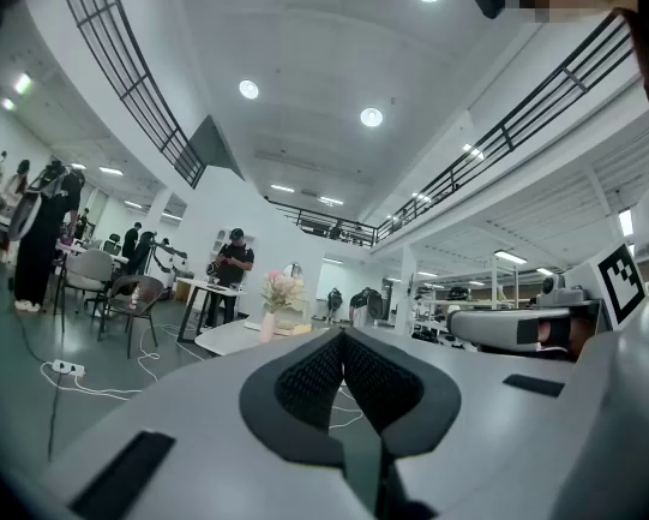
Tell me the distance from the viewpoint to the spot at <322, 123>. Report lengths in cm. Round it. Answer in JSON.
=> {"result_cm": 448}
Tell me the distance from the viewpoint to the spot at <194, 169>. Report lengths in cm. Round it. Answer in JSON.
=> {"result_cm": 405}
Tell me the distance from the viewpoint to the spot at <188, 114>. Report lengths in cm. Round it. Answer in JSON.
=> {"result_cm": 296}
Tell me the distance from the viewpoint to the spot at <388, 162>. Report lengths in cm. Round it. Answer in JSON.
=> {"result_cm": 532}
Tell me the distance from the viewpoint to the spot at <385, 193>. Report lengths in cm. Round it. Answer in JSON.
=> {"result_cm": 642}
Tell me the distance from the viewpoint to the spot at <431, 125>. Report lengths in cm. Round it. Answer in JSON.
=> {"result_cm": 342}
